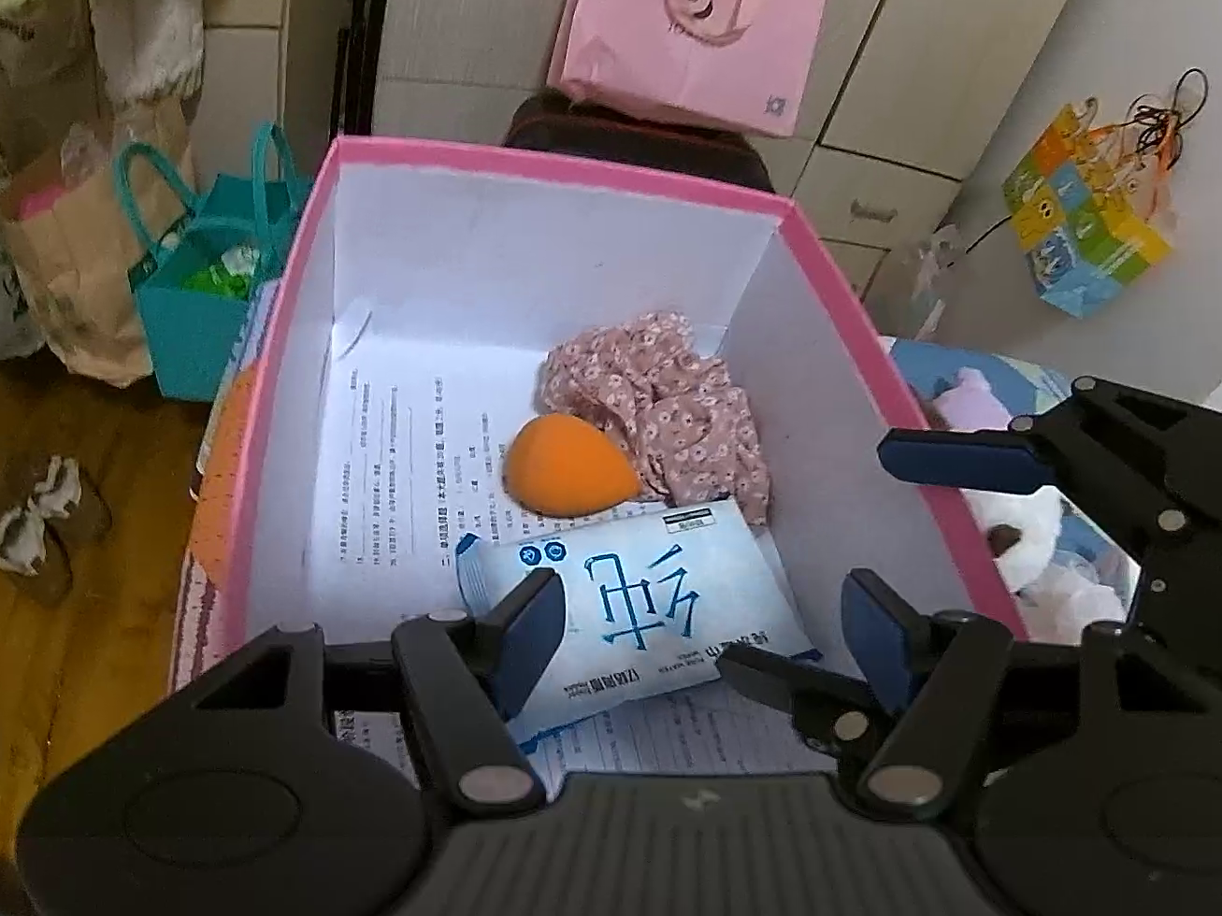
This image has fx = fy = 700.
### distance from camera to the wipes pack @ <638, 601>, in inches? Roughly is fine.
10 in

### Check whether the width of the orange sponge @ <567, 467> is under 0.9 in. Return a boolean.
false

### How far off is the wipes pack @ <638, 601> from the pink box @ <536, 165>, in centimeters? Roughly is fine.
18 cm

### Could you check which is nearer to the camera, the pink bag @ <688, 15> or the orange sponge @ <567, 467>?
the orange sponge

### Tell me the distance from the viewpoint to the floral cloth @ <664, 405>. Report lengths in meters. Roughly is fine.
0.31 m

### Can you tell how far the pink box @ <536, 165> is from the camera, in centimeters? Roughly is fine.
27 cm

